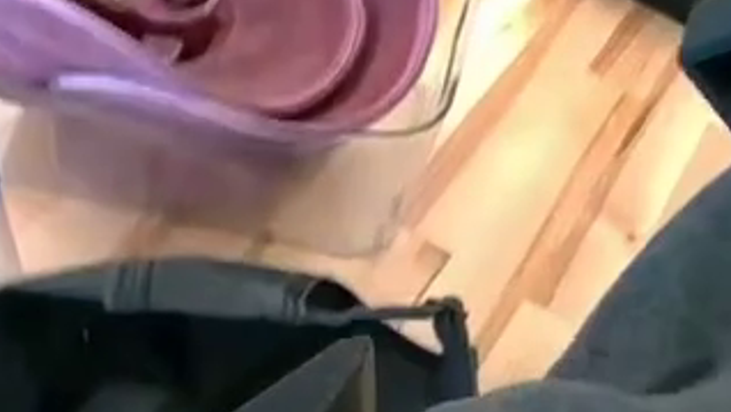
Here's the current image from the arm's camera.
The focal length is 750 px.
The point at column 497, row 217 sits 40.8 cm from the camera.
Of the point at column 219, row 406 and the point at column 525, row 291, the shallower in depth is the point at column 219, row 406.
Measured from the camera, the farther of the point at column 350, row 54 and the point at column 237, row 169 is the point at column 237, row 169.
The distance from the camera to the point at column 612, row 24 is 51.8 cm.
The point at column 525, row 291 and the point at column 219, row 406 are 16.4 cm apart.
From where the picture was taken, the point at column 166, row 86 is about 29.5 cm away.
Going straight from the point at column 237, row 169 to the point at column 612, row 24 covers 28.7 cm.
